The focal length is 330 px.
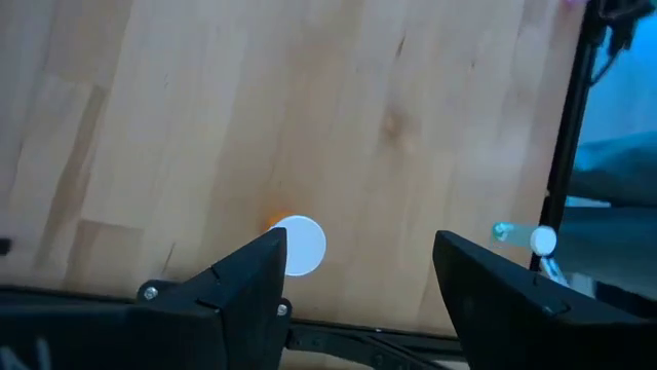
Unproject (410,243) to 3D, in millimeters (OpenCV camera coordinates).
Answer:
(84, 59, 354)

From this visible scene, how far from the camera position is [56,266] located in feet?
0.860

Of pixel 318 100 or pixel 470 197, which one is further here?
pixel 470 197

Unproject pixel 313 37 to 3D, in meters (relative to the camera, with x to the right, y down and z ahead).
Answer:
(-0.017, -0.142, 0.312)

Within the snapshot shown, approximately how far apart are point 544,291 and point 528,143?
39.0 centimetres

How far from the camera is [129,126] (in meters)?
0.272

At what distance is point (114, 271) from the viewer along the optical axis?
27.4 centimetres

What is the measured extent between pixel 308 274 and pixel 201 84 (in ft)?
0.653

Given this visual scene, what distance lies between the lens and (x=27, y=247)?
0.838 feet

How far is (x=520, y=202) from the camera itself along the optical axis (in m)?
0.396

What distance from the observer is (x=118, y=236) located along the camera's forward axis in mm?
274

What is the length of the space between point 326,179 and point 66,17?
0.808ft

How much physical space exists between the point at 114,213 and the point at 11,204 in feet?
0.226

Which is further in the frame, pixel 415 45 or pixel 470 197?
pixel 470 197

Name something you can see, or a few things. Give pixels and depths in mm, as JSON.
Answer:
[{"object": "white cap", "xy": [299, 245], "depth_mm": 251}]

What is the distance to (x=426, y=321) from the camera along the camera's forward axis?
365 mm

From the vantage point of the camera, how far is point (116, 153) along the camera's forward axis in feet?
0.887

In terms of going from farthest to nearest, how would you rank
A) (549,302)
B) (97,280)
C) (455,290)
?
1. (97,280)
2. (455,290)
3. (549,302)
